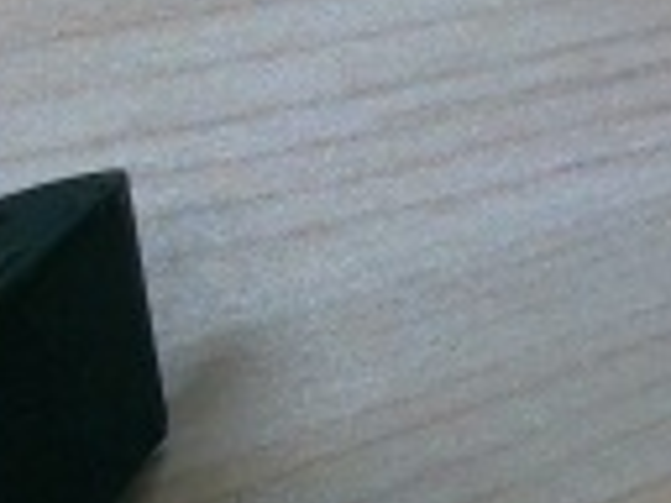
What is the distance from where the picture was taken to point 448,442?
9.5 centimetres

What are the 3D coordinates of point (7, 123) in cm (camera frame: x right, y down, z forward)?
(-2.9, -1.2, 11.5)

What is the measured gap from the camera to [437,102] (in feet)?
0.353

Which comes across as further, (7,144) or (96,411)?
(7,144)

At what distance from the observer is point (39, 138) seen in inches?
4.48

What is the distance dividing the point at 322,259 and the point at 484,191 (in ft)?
0.051

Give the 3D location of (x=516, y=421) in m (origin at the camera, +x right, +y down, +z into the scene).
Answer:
(0.015, 0.014, 0.094)

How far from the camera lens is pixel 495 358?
0.097 m

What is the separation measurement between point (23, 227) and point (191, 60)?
0.037 meters

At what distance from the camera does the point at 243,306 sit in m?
0.103

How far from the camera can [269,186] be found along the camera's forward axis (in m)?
0.107

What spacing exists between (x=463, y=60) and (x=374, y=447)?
0.124 feet

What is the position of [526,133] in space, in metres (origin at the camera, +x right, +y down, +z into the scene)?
(0.018, -0.011, 0.104)

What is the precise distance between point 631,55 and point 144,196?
0.153 feet

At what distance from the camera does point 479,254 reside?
3.96 inches

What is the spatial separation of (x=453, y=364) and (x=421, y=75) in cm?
2.9

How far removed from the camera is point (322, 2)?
0.375 ft

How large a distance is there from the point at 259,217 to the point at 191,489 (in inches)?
0.96

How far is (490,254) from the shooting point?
100 mm
